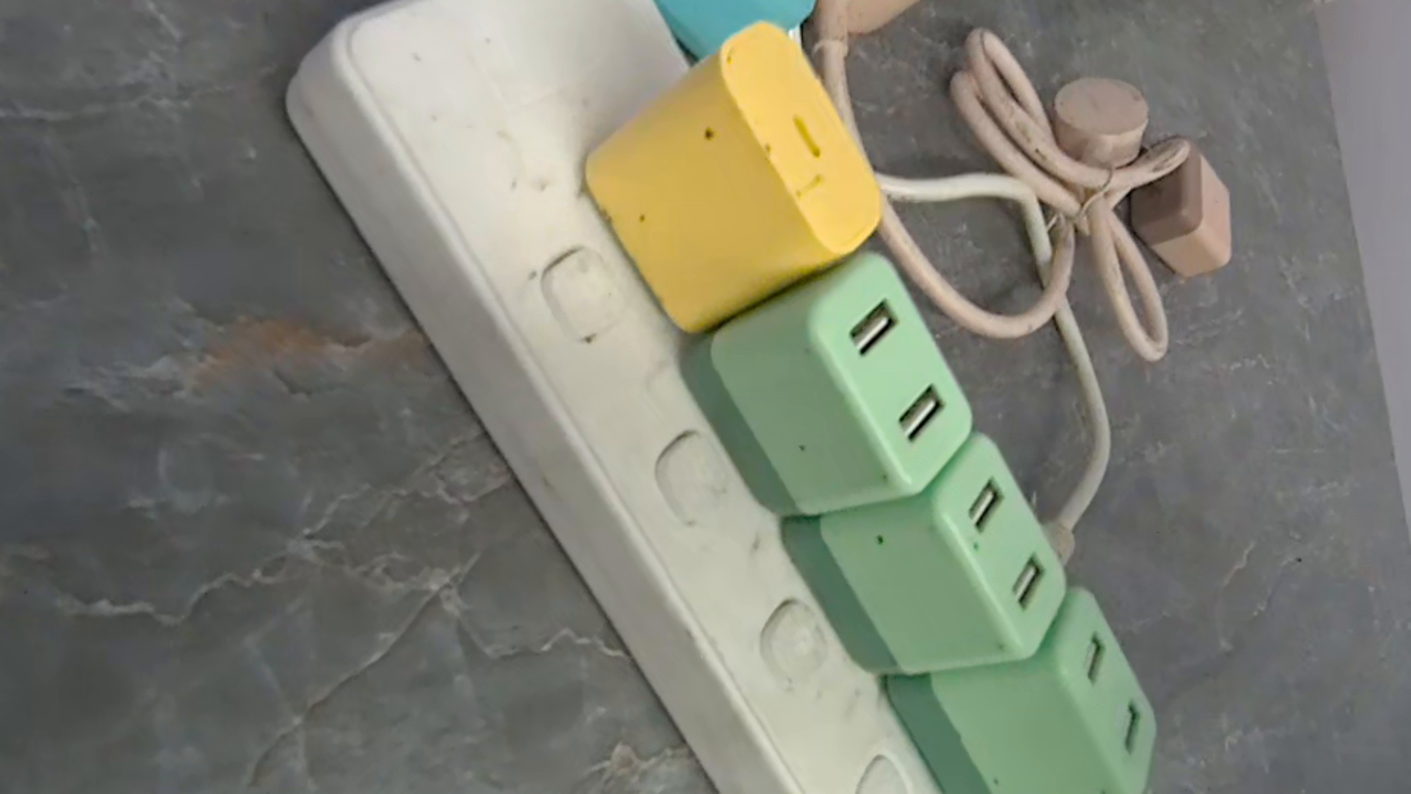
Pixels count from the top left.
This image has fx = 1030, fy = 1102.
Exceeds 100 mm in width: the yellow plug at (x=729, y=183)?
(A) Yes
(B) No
B
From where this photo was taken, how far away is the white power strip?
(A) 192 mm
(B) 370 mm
A
